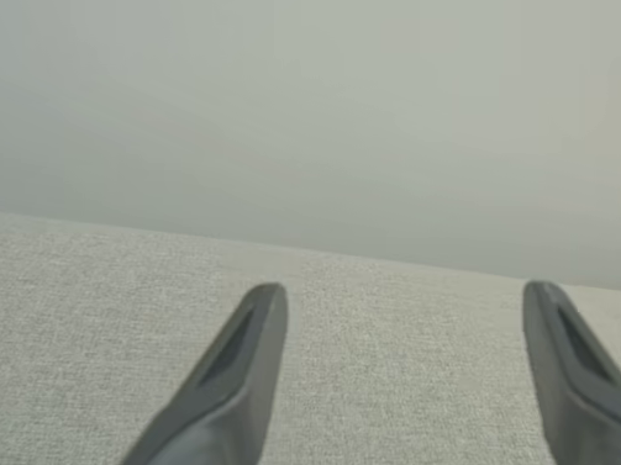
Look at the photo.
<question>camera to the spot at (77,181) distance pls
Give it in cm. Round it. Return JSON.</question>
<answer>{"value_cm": 66}</answer>
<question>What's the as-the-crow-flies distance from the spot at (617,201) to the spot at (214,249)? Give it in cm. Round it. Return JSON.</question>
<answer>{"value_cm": 49}</answer>
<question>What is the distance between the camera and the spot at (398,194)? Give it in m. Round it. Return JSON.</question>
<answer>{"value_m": 0.66}</answer>
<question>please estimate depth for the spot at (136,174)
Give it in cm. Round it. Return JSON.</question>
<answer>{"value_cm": 66}</answer>
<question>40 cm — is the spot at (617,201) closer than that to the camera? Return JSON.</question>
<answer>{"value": false}</answer>
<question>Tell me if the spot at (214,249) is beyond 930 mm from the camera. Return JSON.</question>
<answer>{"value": false}</answer>
